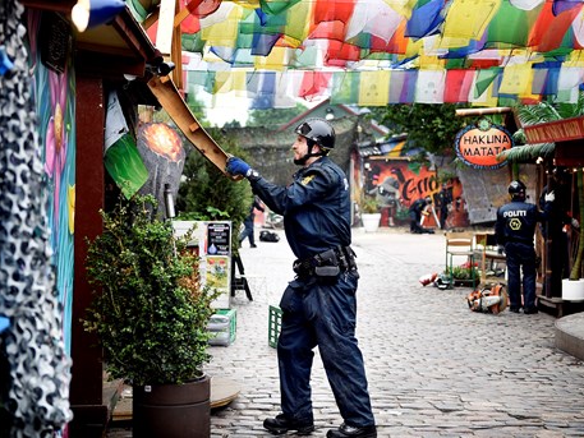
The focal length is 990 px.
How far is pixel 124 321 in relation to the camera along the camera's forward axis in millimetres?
6695

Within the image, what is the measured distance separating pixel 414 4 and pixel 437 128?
1983cm

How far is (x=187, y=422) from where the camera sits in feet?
22.1

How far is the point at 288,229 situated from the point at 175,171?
2.04 metres

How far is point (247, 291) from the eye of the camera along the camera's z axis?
16.8 metres

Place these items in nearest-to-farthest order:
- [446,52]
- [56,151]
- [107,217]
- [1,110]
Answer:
[1,110]
[56,151]
[107,217]
[446,52]

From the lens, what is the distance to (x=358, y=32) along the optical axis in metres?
11.4

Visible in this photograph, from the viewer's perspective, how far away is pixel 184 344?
673cm

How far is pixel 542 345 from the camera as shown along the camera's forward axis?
40.8ft

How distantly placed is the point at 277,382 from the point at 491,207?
2350cm

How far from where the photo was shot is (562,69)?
49.9 feet

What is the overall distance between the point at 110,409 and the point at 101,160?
1.89m

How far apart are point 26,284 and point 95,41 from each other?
3.56 m

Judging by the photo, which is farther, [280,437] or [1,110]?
[280,437]

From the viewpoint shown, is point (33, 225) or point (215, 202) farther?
point (215, 202)

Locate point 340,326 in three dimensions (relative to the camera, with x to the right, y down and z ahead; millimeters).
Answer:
(363, 802, 7366)

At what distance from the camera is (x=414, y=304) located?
17202 millimetres

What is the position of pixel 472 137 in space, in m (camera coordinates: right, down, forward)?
(3.63, -1.65, 19.83)

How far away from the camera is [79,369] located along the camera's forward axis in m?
7.18

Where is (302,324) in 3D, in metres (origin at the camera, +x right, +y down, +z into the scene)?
(0.08, 0.82, 7.59)

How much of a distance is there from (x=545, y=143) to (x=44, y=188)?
1318cm

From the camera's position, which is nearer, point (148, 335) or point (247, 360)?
point (148, 335)

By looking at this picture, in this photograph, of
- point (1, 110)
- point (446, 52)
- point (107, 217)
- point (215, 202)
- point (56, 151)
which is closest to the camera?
point (1, 110)
